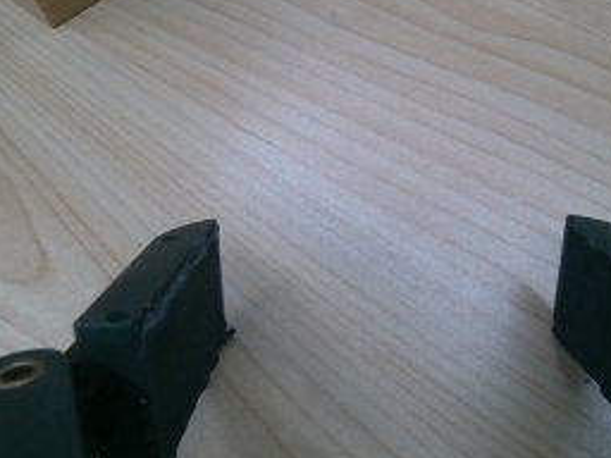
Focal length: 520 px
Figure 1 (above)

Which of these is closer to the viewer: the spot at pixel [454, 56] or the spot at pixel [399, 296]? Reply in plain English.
Of the spot at pixel [454, 56] and the spot at pixel [399, 296], the shallower in depth is the spot at pixel [399, 296].

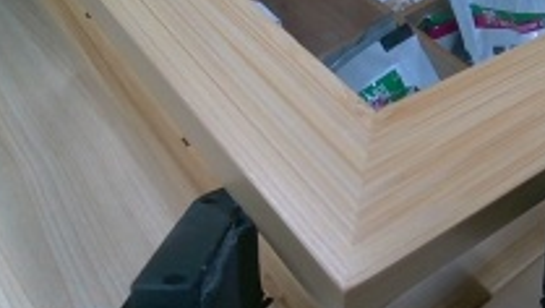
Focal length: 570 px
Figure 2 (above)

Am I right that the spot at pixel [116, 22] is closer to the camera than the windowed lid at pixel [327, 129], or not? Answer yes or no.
No.

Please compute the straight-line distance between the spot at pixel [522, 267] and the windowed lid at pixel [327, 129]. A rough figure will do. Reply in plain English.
The real-world distance between the spot at pixel [522, 267] and the windowed lid at pixel [327, 129] is approximately 45 mm.

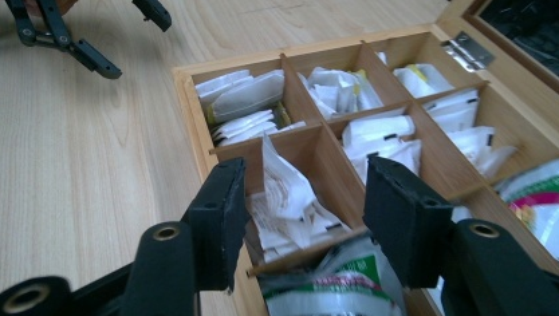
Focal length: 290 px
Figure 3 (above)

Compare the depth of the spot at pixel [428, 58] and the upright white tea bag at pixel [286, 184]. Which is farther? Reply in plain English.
As for the spot at pixel [428, 58] and the upright white tea bag at pixel [286, 184], the farther away is the spot at pixel [428, 58].

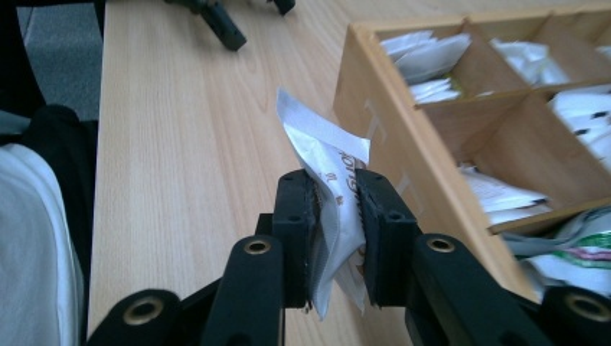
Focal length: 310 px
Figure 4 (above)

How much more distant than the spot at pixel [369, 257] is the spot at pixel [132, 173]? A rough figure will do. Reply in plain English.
The depth offset of the spot at pixel [132, 173] relative to the spot at pixel [369, 257] is 134 mm.

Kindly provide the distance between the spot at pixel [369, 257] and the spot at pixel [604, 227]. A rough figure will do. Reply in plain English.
A string stretched from the spot at pixel [369, 257] to the spot at pixel [604, 227] would measure 122 mm.

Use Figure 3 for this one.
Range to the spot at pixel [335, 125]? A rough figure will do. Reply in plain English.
The range from the camera to the spot at pixel [335, 125] is 185 mm.

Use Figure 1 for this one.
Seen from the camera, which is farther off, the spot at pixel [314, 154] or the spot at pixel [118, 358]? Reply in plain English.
Comparing how far the spot at pixel [314, 154] and the spot at pixel [118, 358] are from the camera, the farther is the spot at pixel [314, 154].

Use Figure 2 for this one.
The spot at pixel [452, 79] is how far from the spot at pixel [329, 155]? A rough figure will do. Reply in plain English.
The spot at pixel [452, 79] lies at a distance from the spot at pixel [329, 155] of about 26 mm.

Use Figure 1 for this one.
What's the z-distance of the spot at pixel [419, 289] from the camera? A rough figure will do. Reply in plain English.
The distance from the camera to the spot at pixel [419, 289] is 107 mm.

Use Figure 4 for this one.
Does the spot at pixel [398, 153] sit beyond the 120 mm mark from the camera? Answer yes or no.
Yes.

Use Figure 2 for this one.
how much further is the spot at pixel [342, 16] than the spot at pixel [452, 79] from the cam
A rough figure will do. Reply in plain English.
Along the viewing axis, the spot at pixel [342, 16] lies beyond the spot at pixel [452, 79] by 101 mm.

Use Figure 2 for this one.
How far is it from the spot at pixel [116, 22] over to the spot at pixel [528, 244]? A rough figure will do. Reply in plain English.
A straight line from the spot at pixel [116, 22] to the spot at pixel [528, 244] would be 88 mm long.

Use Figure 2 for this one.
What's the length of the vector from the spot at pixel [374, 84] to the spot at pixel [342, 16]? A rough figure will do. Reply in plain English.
Going straight from the spot at pixel [374, 84] to the spot at pixel [342, 16] covers 41 mm.

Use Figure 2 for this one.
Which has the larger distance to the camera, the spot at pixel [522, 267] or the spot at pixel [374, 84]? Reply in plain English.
Of the pair the spot at pixel [522, 267] and the spot at pixel [374, 84], the one farther out is the spot at pixel [374, 84].

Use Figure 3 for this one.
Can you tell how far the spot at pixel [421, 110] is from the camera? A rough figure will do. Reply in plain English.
The spot at pixel [421, 110] appears at a camera distance of 194 mm.

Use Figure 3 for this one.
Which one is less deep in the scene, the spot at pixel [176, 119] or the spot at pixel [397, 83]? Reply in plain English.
Comparing how far the spot at pixel [176, 119] and the spot at pixel [397, 83] are from the camera, the nearer is the spot at pixel [397, 83].

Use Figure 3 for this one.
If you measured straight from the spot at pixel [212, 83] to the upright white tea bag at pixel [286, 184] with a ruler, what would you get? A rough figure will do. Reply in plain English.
The straight-line distance between the spot at pixel [212, 83] and the upright white tea bag at pixel [286, 184] is 90 mm.

